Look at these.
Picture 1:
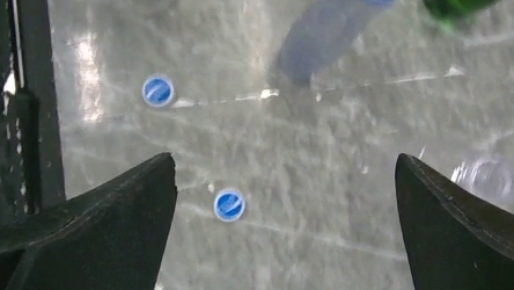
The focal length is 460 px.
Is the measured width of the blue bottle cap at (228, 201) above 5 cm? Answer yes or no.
No.
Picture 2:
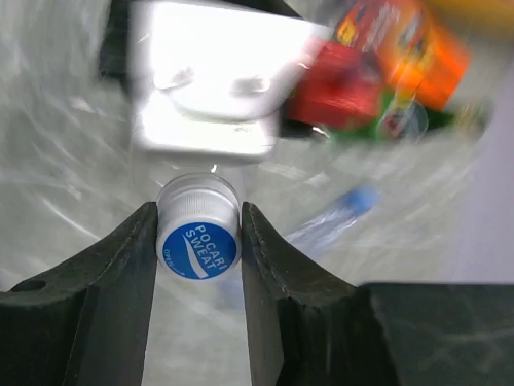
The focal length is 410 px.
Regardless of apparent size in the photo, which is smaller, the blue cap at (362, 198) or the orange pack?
The blue cap.
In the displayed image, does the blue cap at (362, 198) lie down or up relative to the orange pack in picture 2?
Down.
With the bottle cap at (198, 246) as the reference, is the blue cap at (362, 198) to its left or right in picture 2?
Right.
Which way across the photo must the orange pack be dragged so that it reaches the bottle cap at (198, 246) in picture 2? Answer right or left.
Left.
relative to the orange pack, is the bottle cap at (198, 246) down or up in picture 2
Down.
